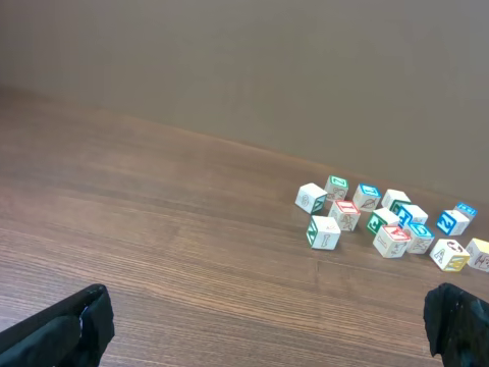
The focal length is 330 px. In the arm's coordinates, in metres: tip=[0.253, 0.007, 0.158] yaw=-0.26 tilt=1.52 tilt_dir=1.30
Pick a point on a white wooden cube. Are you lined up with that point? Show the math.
White wooden cube: at (449, 255)
Going straight down, the gripper lands: below the image
Error right in the image: about 0.269 m
Error up in the image: about 0.259 m
Image right, in the arm's axes = (cos(yaw), sin(yaw)) = (cos(-0.26), sin(-0.26)) = (0.966, -0.257)
Image up, in the arm's axes = (-sin(yaw), cos(yaw)) = (0.257, 0.966)
Move = error right * image right + error up * image up = 0.269 * (0.966, -0.257) + 0.259 * (0.257, 0.966) = (0.326, 0.181) m
New position = tip + move = (0.253, 0.007) + (0.326, 0.181) = (0.579, 0.188) m
Length of the move = sqrt(0.326^2 + 0.181^2) = 0.373 m
Lined up (within 0.02 m)? 0.373 >= 0.02, so no
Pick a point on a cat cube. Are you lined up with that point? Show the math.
Cat cube: at (322, 233)
Going straight down, the gripper lands: below the image
Error right in the image: about 0.096 m
Error up in the image: about 0.249 m
Image right, in the arm's axes = (cos(yaw), sin(yaw)) = (cos(-0.26), sin(-0.26)) = (0.966, -0.257)
Image up, in the arm's axes = (-sin(yaw), cos(yaw)) = (0.257, 0.966)
Move = error right * image right + error up * image up = 0.096 * (0.966, -0.257) + 0.249 * (0.257, 0.966) = (0.157, 0.216) m
New position = tip + move = (0.253, 0.007) + (0.157, 0.216) = (0.410, 0.223) m
Length of the move = sqrt(0.157^2 + 0.216^2) = 0.267 m
Lined up (within 0.02 m)? 0.267 >= 0.02, so no
